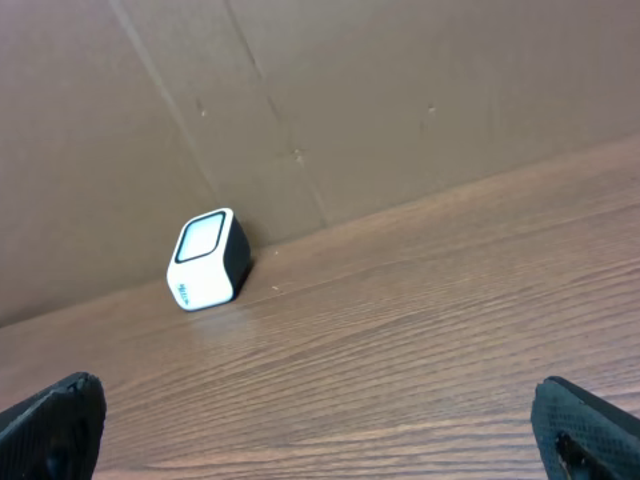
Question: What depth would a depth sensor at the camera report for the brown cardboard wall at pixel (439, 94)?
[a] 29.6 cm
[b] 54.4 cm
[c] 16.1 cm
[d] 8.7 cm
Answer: b

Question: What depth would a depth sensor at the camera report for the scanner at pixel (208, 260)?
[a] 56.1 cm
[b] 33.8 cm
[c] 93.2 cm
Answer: a

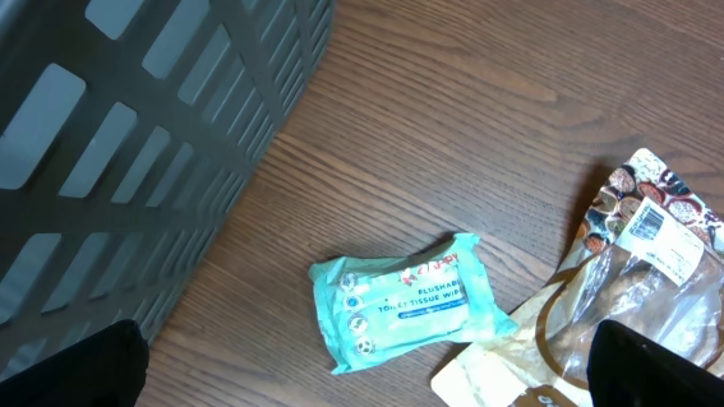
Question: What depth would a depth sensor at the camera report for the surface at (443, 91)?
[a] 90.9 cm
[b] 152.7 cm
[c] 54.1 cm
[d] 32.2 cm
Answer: d

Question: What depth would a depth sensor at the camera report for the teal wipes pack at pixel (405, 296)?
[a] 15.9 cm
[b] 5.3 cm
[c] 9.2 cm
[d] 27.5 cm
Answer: d

